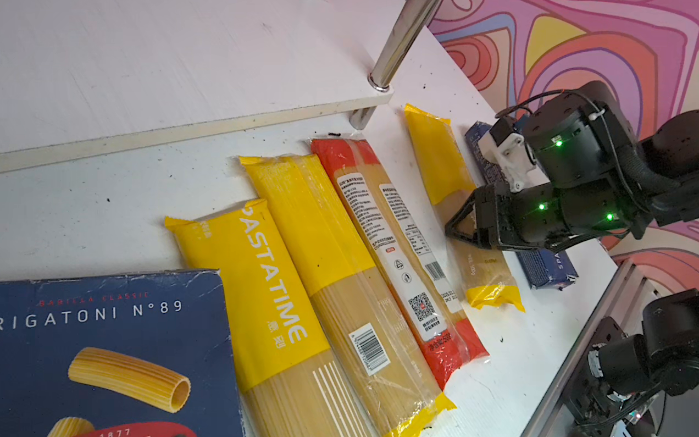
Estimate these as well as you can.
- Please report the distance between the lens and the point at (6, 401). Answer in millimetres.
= 182
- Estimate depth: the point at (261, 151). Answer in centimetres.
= 42.3
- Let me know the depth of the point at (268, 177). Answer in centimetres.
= 37.9
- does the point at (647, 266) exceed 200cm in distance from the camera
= No.
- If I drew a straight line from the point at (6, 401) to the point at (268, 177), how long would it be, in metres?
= 0.245
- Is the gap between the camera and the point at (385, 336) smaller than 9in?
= No.
